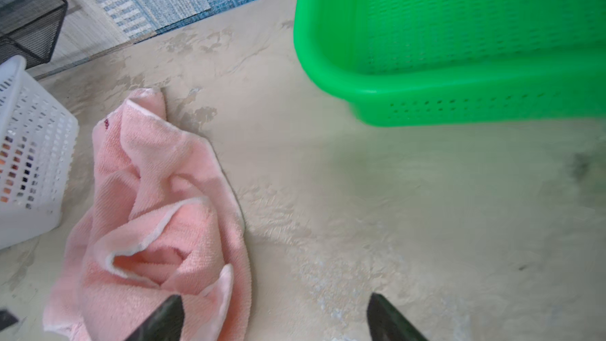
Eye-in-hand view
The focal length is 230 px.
Figure out the distance from the fingertips to the pink towel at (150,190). In inches, please. No need to be exact. Use a full sentence.

The gap between the jaw tips and the pink towel is about 8 inches.

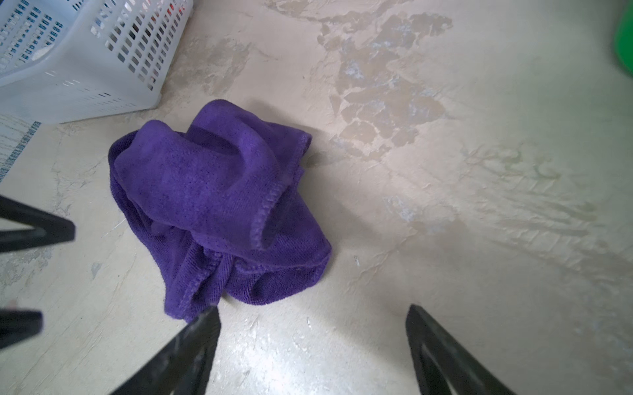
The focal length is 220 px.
Figure out the distance from the fingertips to the purple towel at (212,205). In inches, please. No need to be exact. Use a full sentence.

The gap between the jaw tips and the purple towel is about 3 inches.

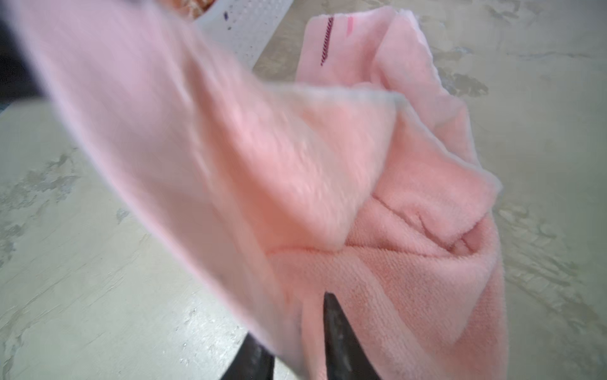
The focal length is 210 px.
Figure out the distance from the fingertips to the pink towel at (410,197). In inches, please. No need to be exact. Use a full sentence.

The gap between the jaw tips and the pink towel at (410,197) is about 5 inches.

